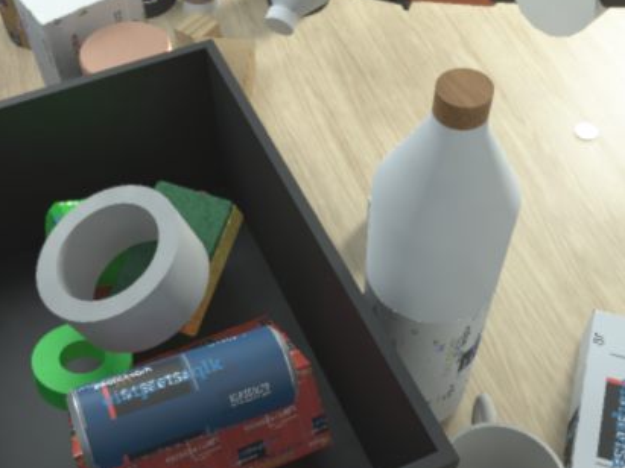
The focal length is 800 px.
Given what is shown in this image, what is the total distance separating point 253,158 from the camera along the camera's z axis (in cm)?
63.5

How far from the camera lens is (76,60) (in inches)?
29.14

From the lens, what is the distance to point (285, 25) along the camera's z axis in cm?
77.4

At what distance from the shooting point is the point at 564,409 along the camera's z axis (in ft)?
2.10

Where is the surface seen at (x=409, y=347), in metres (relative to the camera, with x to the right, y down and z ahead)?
(0.065, 0.077, 0.539)

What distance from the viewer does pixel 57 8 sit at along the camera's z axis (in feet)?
2.33

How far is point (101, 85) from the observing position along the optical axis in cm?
64.4

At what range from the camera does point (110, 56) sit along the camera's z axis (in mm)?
702

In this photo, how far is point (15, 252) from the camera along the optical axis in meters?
0.74

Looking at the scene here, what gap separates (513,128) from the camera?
33.02 inches
